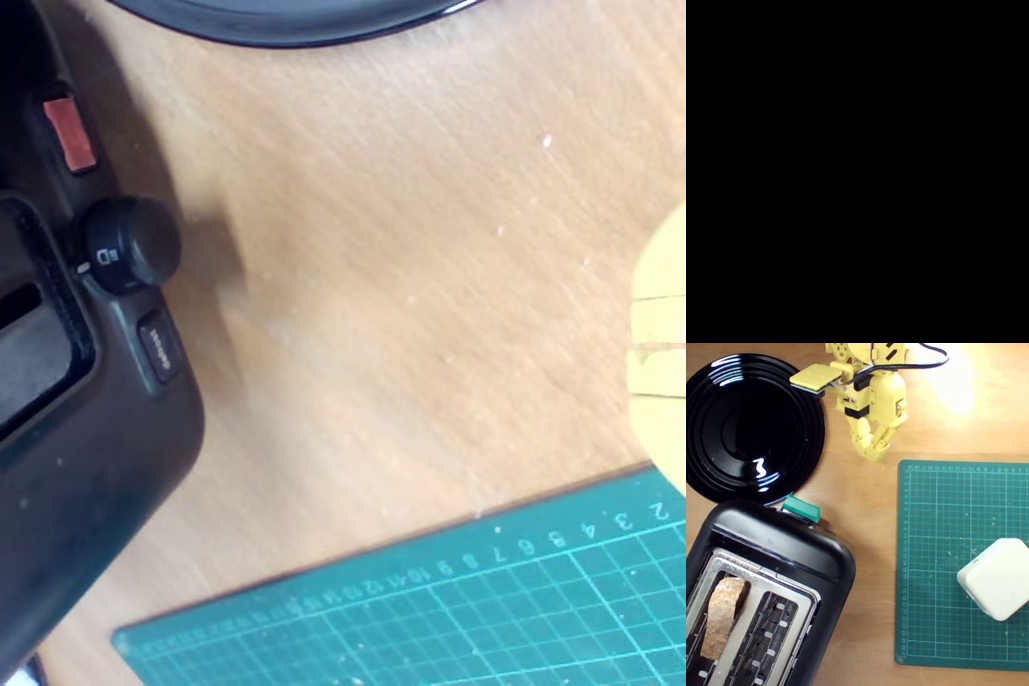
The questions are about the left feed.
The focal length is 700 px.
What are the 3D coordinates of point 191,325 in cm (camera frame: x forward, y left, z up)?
(34.6, 7.5, 0.9)

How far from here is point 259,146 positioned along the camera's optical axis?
0.955ft

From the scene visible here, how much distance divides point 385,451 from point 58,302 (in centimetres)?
16.5

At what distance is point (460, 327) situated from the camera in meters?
0.294

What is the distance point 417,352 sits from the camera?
30.6cm

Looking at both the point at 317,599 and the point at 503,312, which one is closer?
the point at 503,312

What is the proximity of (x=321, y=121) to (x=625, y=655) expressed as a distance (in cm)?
26.4

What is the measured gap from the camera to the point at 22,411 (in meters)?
0.224

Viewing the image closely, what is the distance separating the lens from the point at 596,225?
26.0 cm

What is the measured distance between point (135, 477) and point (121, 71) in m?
0.173

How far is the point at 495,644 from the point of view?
0.357m

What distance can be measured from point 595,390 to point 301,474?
0.477 ft

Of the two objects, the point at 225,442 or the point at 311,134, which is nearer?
the point at 311,134

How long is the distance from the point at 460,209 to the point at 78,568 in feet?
0.630

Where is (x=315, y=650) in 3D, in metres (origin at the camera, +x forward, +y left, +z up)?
(0.412, 0.016, -0.179)

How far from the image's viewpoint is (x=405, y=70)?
259 mm

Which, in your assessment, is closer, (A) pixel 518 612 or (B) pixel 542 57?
(B) pixel 542 57

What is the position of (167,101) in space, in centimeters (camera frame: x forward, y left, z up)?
(29.7, 7.4, 10.3)

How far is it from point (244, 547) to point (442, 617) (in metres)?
0.113

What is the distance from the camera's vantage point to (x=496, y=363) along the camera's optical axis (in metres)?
0.296

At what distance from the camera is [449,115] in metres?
0.260
